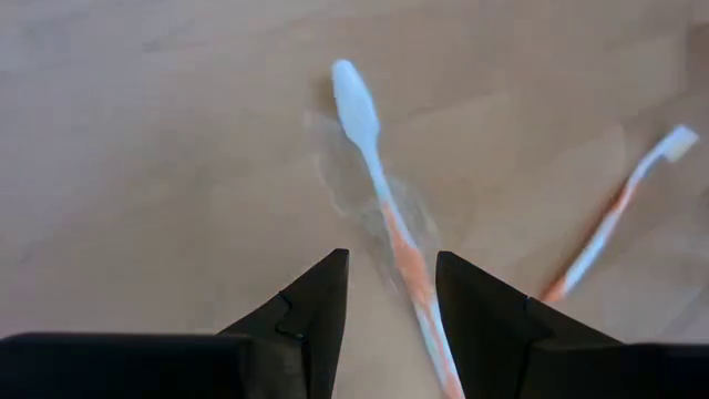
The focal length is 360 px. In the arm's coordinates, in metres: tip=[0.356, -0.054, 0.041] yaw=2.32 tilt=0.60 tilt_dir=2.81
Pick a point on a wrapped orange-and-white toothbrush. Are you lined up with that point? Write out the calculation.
Wrapped orange-and-white toothbrush: at (377, 182)
Where the gripper would land, going straight down: (326, 242)
Offset right in the image ≈ 0.025 m
Offset up in the image ≈ 0.025 m
Image right, in the arm's axes = (cos(yaw), sin(yaw)) = (cos(2.32), sin(2.32)) = (-0.681, 0.732)
Image up, in the arm's axes = (-sin(yaw), cos(yaw)) = (-0.732, -0.681)
Move = offset right · image right + offset up · image up = 0.025 · (-0.681, 0.732) + 0.025 · (-0.732, -0.681) = (-0.035, 0.001) m
New position = tip + move = (0.356, -0.054) + (-0.035, 0.001) = (0.321, -0.053) m
Length of the move = √((-0.035)² + 0.001²) = 0.035 m
Lined up (within 0.02 m)? 0.035 ≥ 0.02, so no
